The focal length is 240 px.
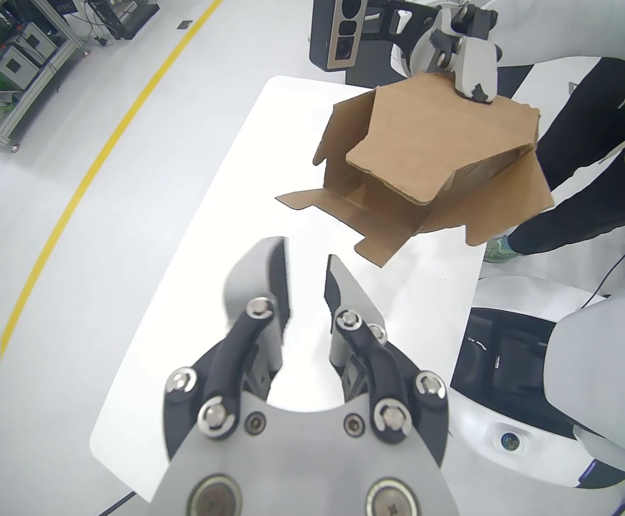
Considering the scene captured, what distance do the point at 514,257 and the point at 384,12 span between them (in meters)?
1.207

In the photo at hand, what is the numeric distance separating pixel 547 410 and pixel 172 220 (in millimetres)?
1796

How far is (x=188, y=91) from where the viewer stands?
1.576 metres

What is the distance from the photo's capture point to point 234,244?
50.2 cm

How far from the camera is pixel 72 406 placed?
1.163m

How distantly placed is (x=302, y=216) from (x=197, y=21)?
245.5cm

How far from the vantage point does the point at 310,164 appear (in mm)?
524

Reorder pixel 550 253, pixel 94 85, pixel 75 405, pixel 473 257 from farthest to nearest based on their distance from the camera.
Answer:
pixel 94 85 → pixel 75 405 → pixel 550 253 → pixel 473 257

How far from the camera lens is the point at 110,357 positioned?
3.926ft

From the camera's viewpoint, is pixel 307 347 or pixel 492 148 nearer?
pixel 492 148

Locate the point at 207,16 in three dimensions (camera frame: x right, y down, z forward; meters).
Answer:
(-0.814, -2.037, 1.787)

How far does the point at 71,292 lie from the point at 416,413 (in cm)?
191.0

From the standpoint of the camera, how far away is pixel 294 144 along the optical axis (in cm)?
54.3

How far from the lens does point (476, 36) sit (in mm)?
132

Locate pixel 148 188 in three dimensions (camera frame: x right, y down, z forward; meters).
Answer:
(-0.970, -0.449, 1.414)

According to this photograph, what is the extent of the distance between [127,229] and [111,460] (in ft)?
4.269

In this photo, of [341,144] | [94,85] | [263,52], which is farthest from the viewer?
[94,85]

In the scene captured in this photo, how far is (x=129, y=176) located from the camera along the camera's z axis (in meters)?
1.458

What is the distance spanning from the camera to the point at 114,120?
160.8cm

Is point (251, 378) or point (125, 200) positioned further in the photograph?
point (125, 200)

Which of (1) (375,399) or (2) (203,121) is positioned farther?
(2) (203,121)

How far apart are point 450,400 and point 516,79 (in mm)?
1199

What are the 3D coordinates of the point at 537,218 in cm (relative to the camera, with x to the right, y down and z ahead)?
(85.7, -15.7, 80.7)
